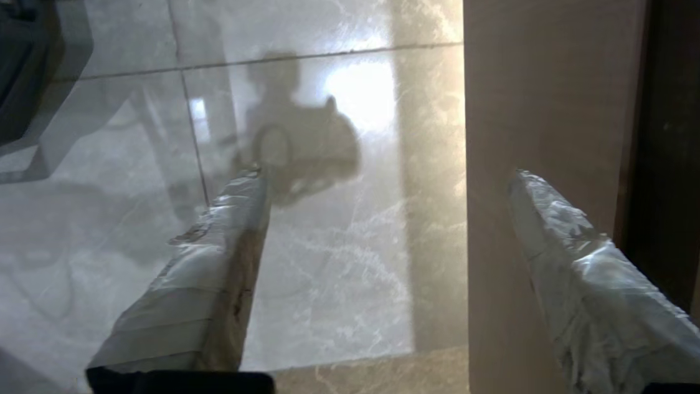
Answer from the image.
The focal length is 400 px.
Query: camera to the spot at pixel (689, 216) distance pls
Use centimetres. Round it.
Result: 20
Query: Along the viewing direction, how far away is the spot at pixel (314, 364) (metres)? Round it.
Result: 0.79
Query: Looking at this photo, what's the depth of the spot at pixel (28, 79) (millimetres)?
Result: 501
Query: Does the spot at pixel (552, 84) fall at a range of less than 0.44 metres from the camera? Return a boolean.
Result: True
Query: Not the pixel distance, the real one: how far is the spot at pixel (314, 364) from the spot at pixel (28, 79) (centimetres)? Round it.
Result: 65
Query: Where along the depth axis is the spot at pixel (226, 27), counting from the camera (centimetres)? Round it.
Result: 63
